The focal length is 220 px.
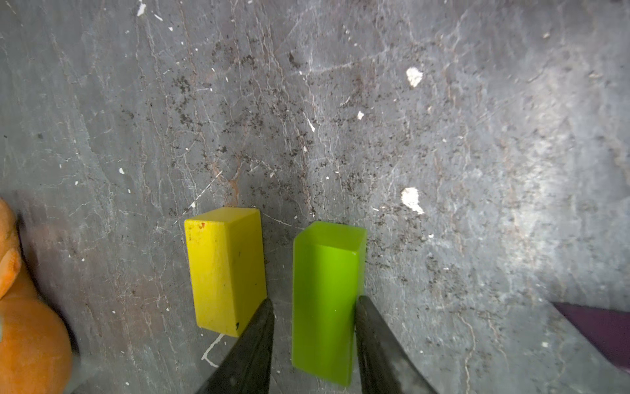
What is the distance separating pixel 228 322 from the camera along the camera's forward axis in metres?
0.114

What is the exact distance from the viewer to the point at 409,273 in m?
0.108

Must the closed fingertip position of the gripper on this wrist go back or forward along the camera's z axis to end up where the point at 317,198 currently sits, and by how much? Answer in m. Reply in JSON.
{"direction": "forward", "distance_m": 0.024}

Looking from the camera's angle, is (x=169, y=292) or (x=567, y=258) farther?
(x=169, y=292)

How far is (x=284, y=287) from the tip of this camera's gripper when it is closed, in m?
0.044

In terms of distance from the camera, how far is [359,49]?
10.2cm

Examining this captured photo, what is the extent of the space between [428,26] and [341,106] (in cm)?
4.6

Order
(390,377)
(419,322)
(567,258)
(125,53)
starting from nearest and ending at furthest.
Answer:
(390,377) → (567,258) → (419,322) → (125,53)

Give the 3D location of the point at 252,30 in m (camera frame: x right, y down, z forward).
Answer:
(-0.033, -0.080, 0.119)

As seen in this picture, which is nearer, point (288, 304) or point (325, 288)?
point (325, 288)

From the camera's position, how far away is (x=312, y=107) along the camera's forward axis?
0.114m

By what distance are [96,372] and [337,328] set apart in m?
0.315

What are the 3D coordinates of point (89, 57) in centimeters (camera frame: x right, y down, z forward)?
(-17.4, -9.4, 16.9)

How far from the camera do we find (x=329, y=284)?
0.088 m

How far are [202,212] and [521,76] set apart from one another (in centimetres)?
17.8

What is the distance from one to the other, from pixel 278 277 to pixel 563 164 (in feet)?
0.462

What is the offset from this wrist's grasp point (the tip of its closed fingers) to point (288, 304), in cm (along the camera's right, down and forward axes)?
(-1.6, 1.6, 4.0)

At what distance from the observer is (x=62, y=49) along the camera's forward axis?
180 millimetres

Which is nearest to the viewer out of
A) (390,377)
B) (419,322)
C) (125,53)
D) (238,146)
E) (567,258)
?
(390,377)

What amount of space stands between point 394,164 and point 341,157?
26 mm

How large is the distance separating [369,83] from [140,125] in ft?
0.533

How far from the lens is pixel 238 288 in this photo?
0.114 meters

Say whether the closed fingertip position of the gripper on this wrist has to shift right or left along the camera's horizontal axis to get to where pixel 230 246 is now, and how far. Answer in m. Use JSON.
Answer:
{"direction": "left", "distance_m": 0.042}

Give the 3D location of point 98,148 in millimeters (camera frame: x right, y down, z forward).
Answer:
(-178, -31, 181)

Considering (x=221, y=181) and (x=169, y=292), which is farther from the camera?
(x=169, y=292)

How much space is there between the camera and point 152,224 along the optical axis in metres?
0.170

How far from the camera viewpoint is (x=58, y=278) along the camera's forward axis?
0.237 m
